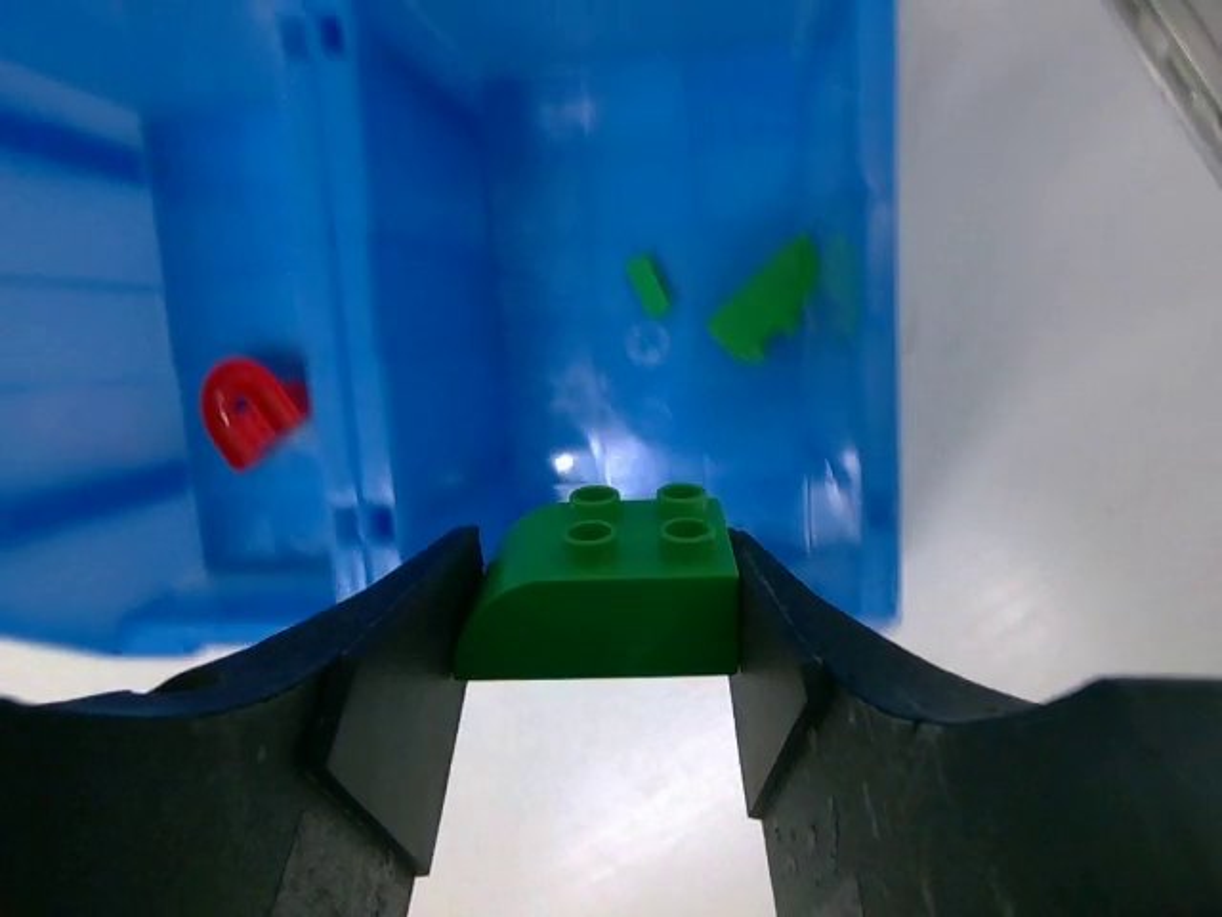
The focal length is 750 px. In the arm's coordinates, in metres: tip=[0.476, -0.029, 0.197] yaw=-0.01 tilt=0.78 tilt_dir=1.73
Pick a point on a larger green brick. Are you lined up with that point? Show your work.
Larger green brick: pixel (608, 587)
Going straight down, the gripper lands at: (598, 549)
Offset right in the picture ~ 0.008 m
Offset up in the picture ~ 0.001 m
Picture right, in the arm's axes = (cos(yaw), sin(yaw)) = (cos(-0.01), sin(-0.01)) = (1.000, -0.010)
Picture up, in the arm's axes = (-sin(yaw), cos(yaw)) = (0.010, 1.000)
Move = offset right * picture right + offset up * picture up = 0.008 * (1.000, -0.010) + 0.001 * (0.010, 1.000) = (0.008, 0.001) m
Target = tip + move = (0.476, -0.029) + (0.008, 0.001) = (0.484, -0.028) m
Distance to move = sqrt(0.008**2 + 0.001**2) = 0.008 m
Lined up (within 0.02 m)? 0.008 < 0.02, so yes
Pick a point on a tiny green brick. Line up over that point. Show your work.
Tiny green brick: pixel (642, 272)
Going straight down, the gripper lands at: (598, 549)
Offset right in the picture ~ -0.016 m (as if seen from straight overhead; perspective puts the point's pixel right of the landing spot)
Offset up in the picture ~ 0.076 m
Picture right, in the arm's axes = (cos(yaw), sin(yaw)) = (cos(-0.01), sin(-0.01)) = (1.000, -0.010)
Picture up, in the arm's axes = (-sin(yaw), cos(yaw)) = (0.010, 1.000)
Move = offset right * picture right + offset up * picture up = -0.016 * (1.000, -0.010) + 0.076 * (0.010, 1.000) = (-0.015, 0.076) m
Target = tip + move = (0.476, -0.029) + (-0.015, 0.076) = (0.461, 0.047) m
Distance to move = sqrt((-0.015)**2 + 0.076**2) = 0.077 m
Lined up already (within 0.02 m)? 0.077 >= 0.02, so no
